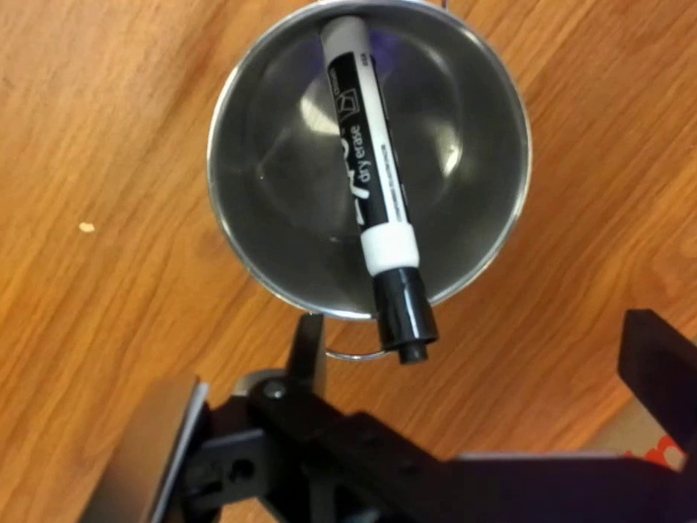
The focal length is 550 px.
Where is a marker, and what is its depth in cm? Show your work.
Position in the image: (374, 164)
Opposite edges: (354, 195), (401, 185)
Size in the image = √((401 − 354)² + (195 − 185)²) = 48 px
Actual size ≈ 1.5 cm
Depth = focal length × actual size / size in the image = 550 × 1.5 / 48 = 17.2 cm
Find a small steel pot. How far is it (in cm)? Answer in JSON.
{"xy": [250, 197], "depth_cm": 19.6}
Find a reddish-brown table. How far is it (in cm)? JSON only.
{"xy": [91, 150], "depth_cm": 21.5}
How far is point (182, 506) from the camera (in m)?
0.092
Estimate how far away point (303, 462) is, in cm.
9.8
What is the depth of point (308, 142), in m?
0.217
